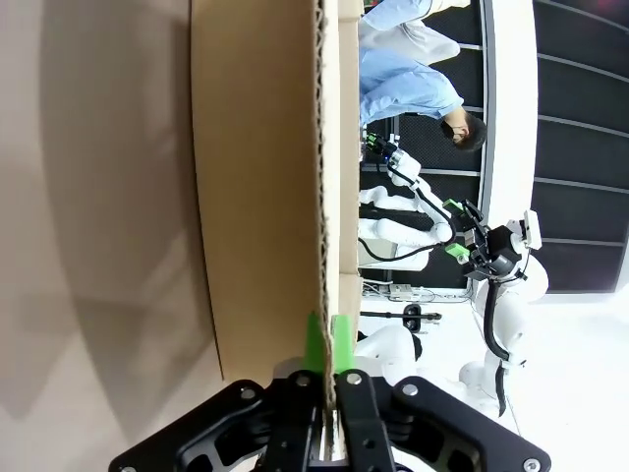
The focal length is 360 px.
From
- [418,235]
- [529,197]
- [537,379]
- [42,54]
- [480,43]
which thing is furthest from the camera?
[529,197]

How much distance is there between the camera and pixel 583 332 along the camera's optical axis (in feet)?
12.94

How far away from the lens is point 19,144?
0.293 ft

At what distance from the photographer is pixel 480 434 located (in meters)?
0.08

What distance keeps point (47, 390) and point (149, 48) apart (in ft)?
0.56

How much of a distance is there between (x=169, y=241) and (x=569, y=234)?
570.8cm

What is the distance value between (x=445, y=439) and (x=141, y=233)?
165 millimetres

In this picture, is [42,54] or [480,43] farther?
[480,43]

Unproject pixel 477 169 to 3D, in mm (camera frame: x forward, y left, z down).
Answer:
(4434, -2215, -974)

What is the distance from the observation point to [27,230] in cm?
9.7

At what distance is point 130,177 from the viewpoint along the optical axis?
158mm

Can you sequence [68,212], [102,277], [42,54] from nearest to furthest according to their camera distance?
[42,54] → [68,212] → [102,277]

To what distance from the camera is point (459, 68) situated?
3.98 meters

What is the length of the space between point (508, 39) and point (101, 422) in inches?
198.85

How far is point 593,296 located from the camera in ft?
14.95

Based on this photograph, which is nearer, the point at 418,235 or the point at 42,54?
the point at 42,54

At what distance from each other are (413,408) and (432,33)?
283.8 cm

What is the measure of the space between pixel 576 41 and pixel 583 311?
4031mm

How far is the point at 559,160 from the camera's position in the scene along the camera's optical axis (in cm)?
403.5

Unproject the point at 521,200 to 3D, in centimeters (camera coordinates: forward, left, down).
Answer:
(431.8, -285.4, -56.8)

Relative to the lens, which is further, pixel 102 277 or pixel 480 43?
pixel 480 43

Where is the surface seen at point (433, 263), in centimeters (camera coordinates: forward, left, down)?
(501.2, -175.2, 31.7)

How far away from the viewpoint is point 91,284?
0.13m
